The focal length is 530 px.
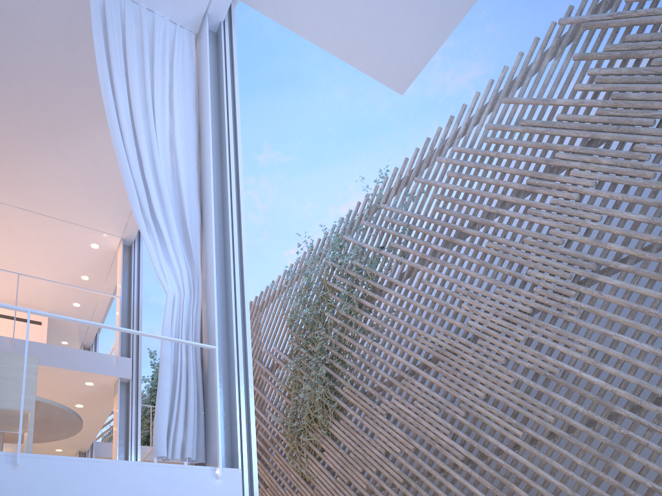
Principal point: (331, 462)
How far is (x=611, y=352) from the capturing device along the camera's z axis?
8.83ft

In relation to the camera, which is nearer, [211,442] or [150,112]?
[211,442]

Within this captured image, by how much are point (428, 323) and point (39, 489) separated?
2.77 metres

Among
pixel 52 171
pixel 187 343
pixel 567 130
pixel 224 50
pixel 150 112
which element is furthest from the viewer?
pixel 52 171

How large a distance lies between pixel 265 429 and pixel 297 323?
1058 mm

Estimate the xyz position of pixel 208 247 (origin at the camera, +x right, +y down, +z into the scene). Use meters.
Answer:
(-0.54, -0.94, 2.33)

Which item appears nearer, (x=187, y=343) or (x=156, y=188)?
(x=187, y=343)

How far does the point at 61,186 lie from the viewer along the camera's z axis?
359 cm

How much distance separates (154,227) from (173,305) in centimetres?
38

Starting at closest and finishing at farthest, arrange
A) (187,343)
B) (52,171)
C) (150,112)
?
(187,343)
(150,112)
(52,171)

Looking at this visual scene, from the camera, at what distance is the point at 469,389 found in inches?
132

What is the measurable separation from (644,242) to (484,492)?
1561mm

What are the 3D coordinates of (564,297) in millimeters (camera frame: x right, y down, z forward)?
(1286, -905, 2926)

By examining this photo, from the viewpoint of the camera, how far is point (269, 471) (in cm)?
511

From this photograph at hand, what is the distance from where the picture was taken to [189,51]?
8.74 feet

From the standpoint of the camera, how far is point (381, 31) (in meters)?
3.00

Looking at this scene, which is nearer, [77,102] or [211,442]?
[211,442]

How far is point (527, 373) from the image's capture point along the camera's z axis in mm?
3136

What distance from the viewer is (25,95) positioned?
2.96 m

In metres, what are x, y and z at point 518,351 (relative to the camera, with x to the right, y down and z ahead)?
(1.10, -0.65, 3.12)

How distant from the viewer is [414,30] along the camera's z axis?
3.01 m

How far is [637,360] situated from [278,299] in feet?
11.5

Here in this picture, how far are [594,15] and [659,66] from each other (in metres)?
0.61
